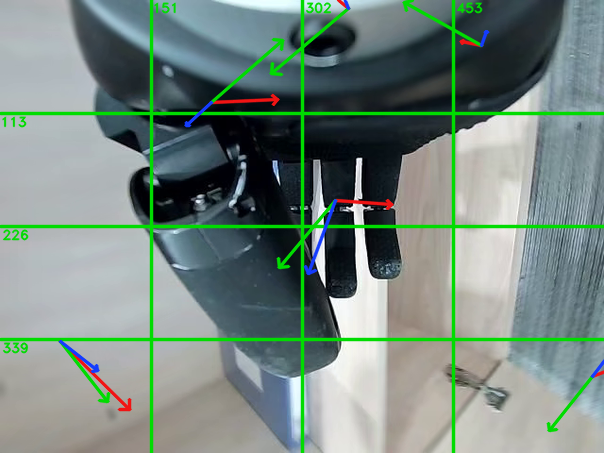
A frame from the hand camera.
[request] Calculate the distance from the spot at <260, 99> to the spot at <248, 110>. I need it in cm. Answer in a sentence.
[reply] A string stretched from the spot at <260, 99> to the spot at <248, 110> would measure 0.5 cm.
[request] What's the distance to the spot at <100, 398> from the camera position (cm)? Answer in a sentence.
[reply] From the viewpoint of this photo, the spot at <100, 398> is 41.1 cm away.
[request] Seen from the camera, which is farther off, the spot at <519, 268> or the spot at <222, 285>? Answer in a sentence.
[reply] Of the spot at <519, 268> and the spot at <222, 285>, the more distant from the viewpoint is the spot at <519, 268>.
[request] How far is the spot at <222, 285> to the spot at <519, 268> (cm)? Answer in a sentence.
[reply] Going straight from the spot at <222, 285> to the spot at <519, 268> covers 55.1 cm.
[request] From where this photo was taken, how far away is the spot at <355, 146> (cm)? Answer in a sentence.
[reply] Along the camera's viewing axis, the spot at <355, 146> is 8.6 cm out.
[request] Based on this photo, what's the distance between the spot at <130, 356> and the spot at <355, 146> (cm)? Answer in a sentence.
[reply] A string stretched from the spot at <130, 356> to the spot at <355, 146> would measure 49.7 cm.
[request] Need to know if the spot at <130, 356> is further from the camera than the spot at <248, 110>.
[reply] Yes.
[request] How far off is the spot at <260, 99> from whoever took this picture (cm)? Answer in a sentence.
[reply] From the lens, the spot at <260, 99> is about 4.8 cm away.
